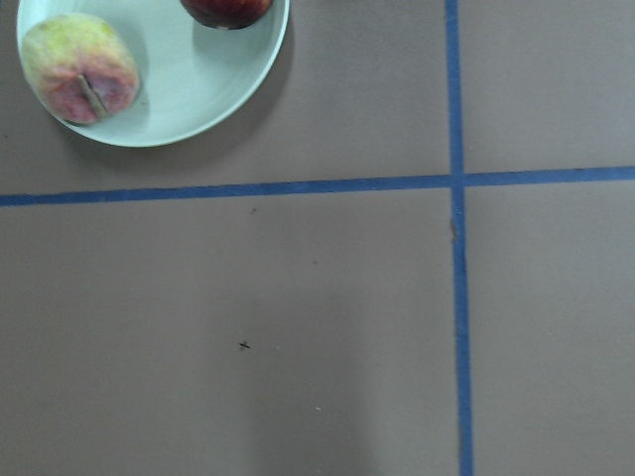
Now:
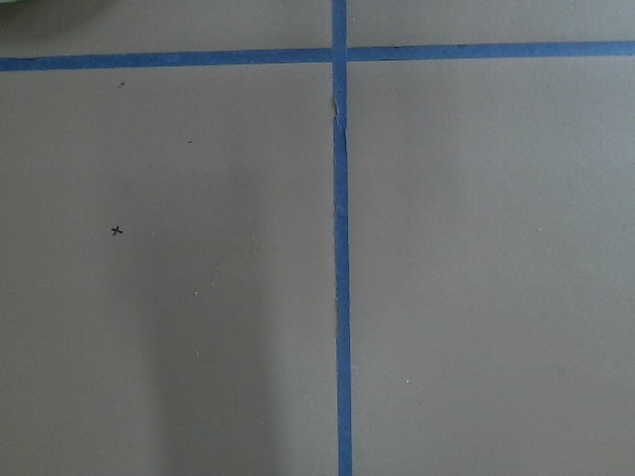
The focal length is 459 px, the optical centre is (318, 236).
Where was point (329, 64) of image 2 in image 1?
[448, 190]
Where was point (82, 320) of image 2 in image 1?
[210, 432]
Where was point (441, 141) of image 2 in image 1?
[562, 261]
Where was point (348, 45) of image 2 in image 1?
[466, 171]
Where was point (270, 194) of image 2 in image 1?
[391, 313]
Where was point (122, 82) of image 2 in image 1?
[254, 208]
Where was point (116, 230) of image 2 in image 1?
[244, 345]
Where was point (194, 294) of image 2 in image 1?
[317, 409]
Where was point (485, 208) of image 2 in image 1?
[612, 329]
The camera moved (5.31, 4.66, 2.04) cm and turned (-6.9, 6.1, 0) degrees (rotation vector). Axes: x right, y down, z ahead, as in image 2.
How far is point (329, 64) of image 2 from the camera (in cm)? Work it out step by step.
In image 1: (448, 190)
Lens distortion: small
Corrected for the turn = (448, 190) rotated by (6.9, -6.1, 0) degrees = (398, 135)
Shift in y = 135 - 64 = 71 px
Pixels from centre = 135 - 236 = -101 px
Depth = (focal length × move down - pixels from centre × move ahead) / shift = (459 × 4.66 - (-101) × 2.04) / 71 = (2138.94 - (-206.04)) / 71 = 2344.98 / 71 = 33.0 cm
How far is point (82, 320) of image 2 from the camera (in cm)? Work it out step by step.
In image 1: (210, 432)
Lens distortion: small
Corrected for the turn = (210, 432) rotated by (6.9, -6.1, 0) degrees = (163, 374)
Shift in x = 163 - 82 = 81 px
Pixels from centre = 163 - 318 = -155 px
Depth = (focal length × move right - pixels from centre × move ahead) / shift = (459 × 5.31 - (-155) × 2.04) / 81 = (2437.29 - (-316.2)) / 81 = 2753.49 / 81 = 34.0 cm
